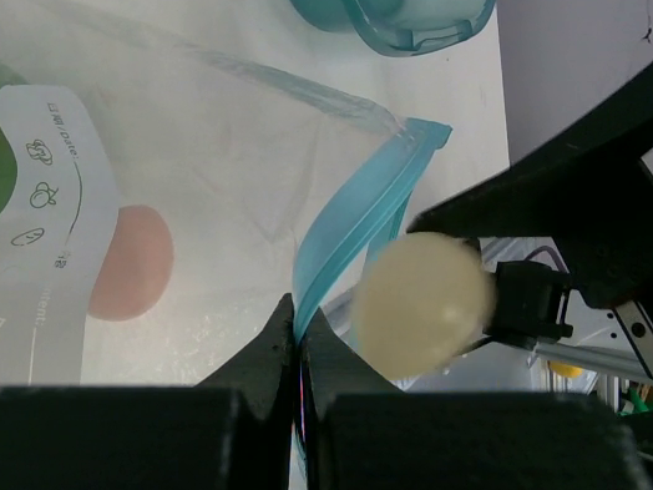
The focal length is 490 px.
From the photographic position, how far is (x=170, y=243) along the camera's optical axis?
32.9cm

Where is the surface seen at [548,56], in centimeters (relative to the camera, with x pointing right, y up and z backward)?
(31.6, 26.8, -70.4)

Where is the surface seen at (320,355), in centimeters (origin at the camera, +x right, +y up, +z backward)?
(-0.1, -2.2, -9.6)

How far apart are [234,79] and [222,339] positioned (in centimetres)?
19.7

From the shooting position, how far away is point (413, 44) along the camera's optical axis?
0.38m

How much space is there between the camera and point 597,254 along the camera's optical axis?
20.7 centimetres

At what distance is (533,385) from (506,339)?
435 mm

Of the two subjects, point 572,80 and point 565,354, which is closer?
point 572,80

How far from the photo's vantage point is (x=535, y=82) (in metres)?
0.73

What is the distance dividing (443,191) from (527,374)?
1.423ft

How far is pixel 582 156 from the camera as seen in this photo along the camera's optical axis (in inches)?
7.21

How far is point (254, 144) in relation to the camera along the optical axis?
0.38 m

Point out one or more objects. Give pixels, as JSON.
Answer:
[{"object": "clear zip-top bag", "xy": [209, 129]}, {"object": "light blue zipper", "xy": [362, 208]}]

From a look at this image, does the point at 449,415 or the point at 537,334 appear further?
the point at 537,334

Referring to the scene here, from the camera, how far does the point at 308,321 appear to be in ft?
0.39

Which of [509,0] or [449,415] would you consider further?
[509,0]

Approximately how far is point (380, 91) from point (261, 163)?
17.4 cm

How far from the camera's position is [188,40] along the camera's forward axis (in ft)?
1.08
